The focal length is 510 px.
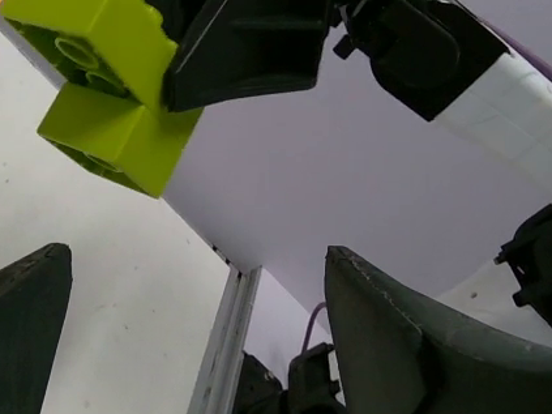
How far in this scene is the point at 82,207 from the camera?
0.57m

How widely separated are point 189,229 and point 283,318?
205 millimetres

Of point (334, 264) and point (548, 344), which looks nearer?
point (334, 264)

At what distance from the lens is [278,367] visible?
715 millimetres

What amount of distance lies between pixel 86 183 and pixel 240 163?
0.23 metres

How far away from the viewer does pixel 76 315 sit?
0.48 meters

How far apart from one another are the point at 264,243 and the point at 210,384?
273 millimetres

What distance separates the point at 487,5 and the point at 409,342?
61.4 cm

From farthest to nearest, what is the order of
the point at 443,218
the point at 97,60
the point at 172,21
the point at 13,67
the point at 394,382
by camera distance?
the point at 443,218 > the point at 13,67 > the point at 172,21 > the point at 97,60 > the point at 394,382

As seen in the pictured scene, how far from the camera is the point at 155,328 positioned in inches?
22.11

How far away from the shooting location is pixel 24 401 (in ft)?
0.36

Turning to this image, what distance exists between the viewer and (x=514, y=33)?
24.22 inches

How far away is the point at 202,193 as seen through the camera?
0.77m

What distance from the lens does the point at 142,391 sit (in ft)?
1.64

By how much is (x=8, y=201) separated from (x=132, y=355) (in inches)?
7.88

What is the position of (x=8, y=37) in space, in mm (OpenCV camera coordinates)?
(-345, -220, 620)

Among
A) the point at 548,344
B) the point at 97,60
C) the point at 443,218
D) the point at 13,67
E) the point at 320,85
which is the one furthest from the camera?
the point at 443,218

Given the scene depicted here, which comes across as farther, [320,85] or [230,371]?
[320,85]

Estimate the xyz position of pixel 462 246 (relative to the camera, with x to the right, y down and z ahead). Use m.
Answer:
(0.269, 0.057, 0.784)

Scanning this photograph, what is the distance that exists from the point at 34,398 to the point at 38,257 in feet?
0.11

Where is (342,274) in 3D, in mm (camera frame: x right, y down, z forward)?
(16, 17, 130)

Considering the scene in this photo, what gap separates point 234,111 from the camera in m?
0.71

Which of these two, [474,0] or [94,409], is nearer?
[94,409]
